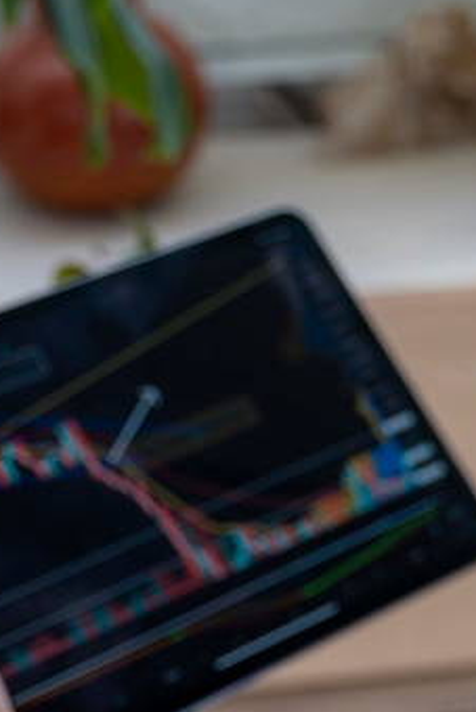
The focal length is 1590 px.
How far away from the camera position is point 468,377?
123 cm

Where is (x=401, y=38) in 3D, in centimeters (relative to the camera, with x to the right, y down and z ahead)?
(15, -30, 149)

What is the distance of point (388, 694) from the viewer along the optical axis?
1099mm

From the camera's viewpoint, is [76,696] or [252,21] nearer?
[76,696]

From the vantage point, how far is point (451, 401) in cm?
121

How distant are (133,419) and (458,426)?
581 mm

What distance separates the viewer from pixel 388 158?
1.54 metres

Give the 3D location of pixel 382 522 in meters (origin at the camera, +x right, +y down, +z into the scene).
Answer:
(0.06, 0.07, 0.67)

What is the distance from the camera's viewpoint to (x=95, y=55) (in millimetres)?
782

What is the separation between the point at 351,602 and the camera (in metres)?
0.66

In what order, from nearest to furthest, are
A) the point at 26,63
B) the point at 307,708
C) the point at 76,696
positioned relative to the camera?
the point at 76,696 → the point at 307,708 → the point at 26,63

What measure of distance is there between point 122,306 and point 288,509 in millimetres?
110

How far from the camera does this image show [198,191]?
1482 millimetres

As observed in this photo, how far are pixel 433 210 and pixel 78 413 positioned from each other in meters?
0.84

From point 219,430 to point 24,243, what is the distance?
77 centimetres

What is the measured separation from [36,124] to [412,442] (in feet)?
2.55

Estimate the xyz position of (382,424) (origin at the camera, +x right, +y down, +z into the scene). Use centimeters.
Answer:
(6, 3, 68)

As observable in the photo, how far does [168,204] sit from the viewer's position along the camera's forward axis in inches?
57.3

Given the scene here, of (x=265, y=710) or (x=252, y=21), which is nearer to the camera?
(x=265, y=710)

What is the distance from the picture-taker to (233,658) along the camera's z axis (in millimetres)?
636

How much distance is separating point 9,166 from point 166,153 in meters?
0.55

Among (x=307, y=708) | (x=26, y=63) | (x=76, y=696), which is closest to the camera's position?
(x=76, y=696)
